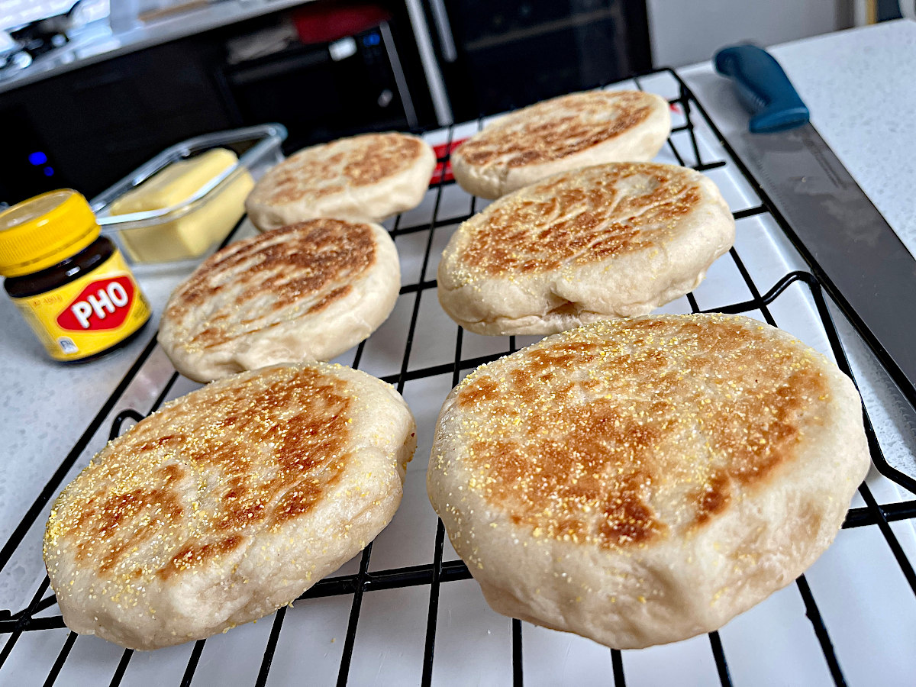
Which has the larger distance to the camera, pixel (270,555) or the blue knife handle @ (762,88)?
the blue knife handle @ (762,88)
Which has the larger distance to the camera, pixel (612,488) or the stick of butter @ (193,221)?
the stick of butter @ (193,221)
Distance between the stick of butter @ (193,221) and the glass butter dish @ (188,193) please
21 mm
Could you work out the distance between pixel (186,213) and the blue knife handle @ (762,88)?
365 mm
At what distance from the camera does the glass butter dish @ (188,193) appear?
652 mm
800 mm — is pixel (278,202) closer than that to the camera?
yes
